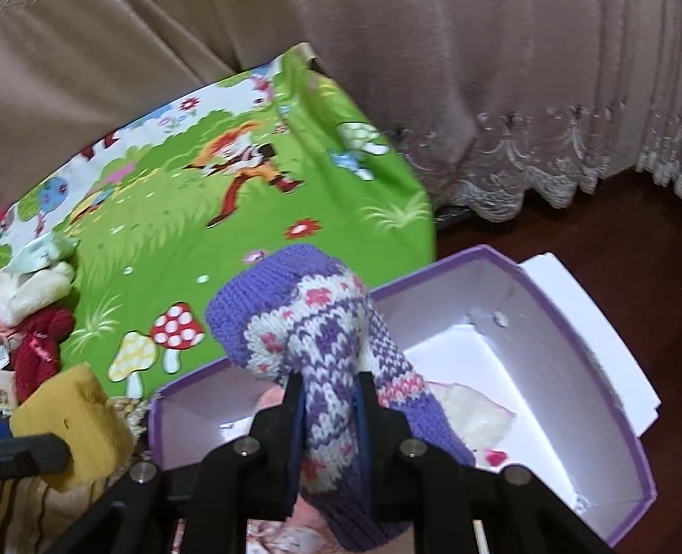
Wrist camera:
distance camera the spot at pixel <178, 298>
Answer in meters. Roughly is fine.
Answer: 0.30 meters
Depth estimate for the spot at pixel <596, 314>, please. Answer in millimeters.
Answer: 306 millimeters
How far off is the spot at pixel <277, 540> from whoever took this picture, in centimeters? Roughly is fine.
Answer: 20 centimeters
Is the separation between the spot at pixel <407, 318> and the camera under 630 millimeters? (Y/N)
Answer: Y
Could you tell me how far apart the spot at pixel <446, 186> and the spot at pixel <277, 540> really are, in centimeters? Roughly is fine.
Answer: 89 centimeters
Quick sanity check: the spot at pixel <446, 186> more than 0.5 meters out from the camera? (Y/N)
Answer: Y
